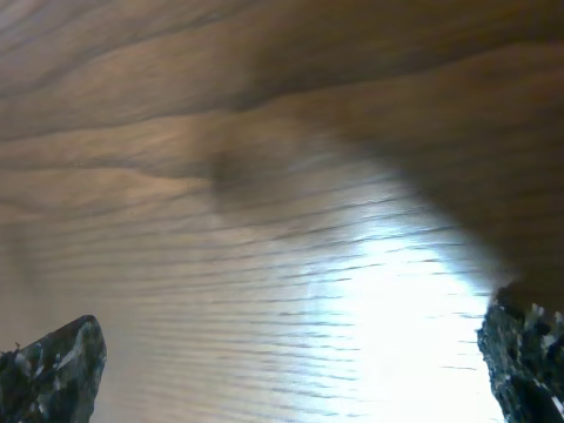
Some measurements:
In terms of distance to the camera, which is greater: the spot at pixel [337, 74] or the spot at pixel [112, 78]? The spot at pixel [112, 78] is more distant.
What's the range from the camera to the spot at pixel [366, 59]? That's 93 millimeters.
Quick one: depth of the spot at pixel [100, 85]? 136 millimeters from the camera.
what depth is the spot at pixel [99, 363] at It's roughly 95 millimeters from the lens.
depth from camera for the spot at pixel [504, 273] Depth: 91 millimeters.
